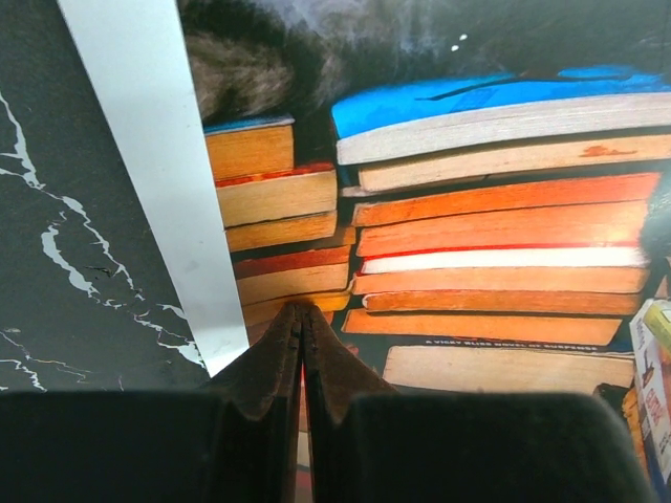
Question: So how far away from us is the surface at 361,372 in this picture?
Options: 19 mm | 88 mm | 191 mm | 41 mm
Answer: 88 mm

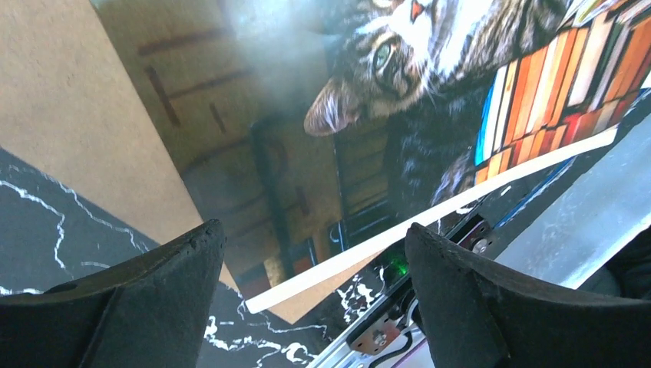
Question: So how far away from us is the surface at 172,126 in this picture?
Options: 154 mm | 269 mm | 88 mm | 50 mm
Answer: 154 mm

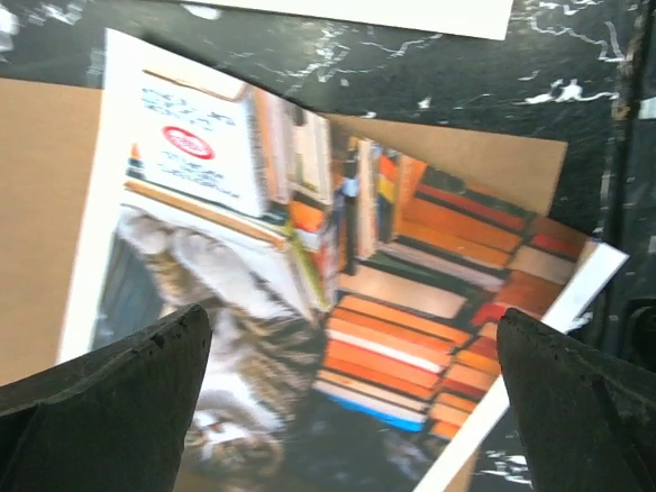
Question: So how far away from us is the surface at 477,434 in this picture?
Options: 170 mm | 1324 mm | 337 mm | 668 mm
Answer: 337 mm

